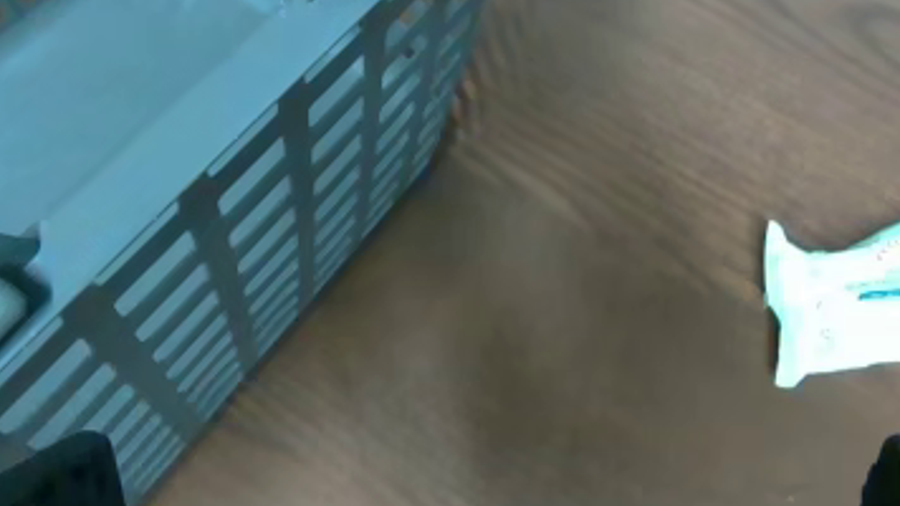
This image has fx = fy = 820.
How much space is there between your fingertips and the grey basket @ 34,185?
40.5 centimeters.
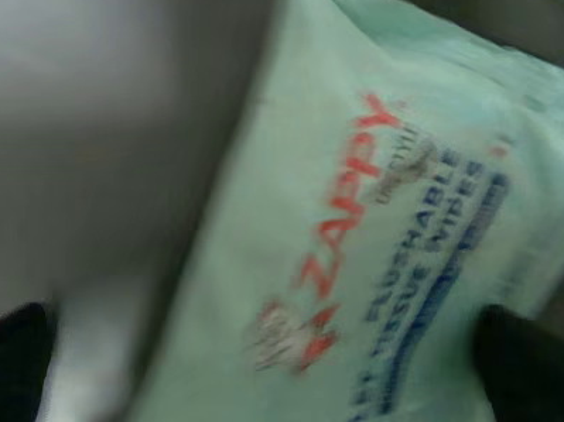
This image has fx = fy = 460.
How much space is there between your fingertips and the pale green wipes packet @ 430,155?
5.6 centimeters.
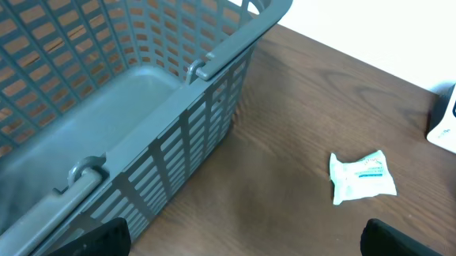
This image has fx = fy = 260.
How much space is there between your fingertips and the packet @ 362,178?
39.4 centimeters.
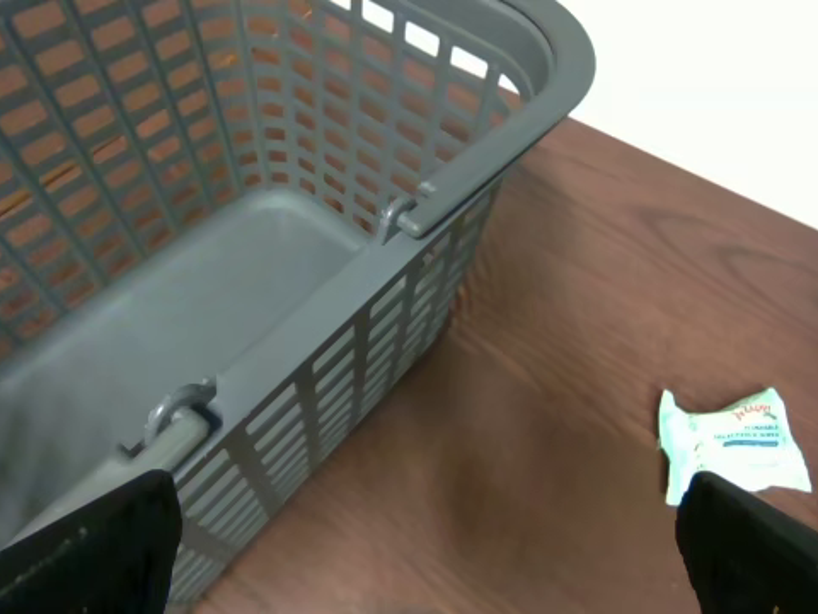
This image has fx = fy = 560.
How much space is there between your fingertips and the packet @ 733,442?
41.1 centimeters.
